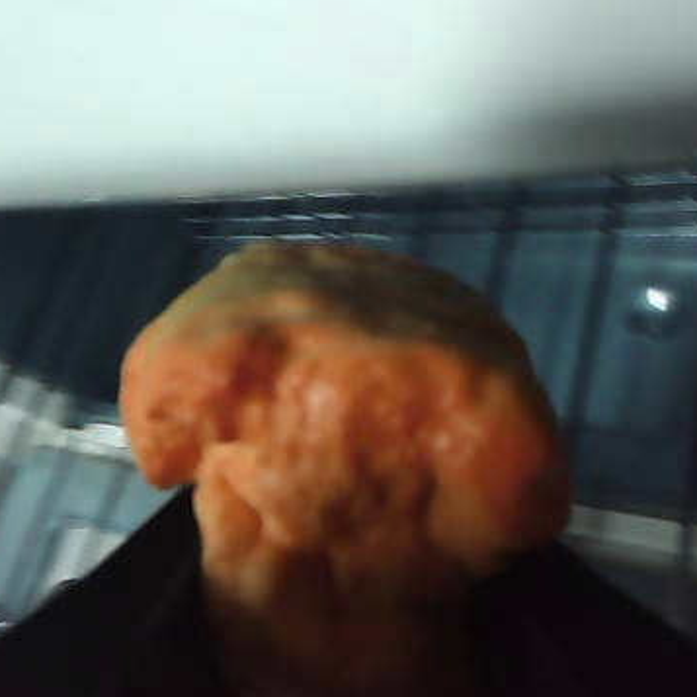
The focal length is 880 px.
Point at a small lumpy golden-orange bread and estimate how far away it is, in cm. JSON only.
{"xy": [350, 407], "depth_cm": 8.1}
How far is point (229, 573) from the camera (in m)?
0.082
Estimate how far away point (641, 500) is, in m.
0.217
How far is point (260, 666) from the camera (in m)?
0.082
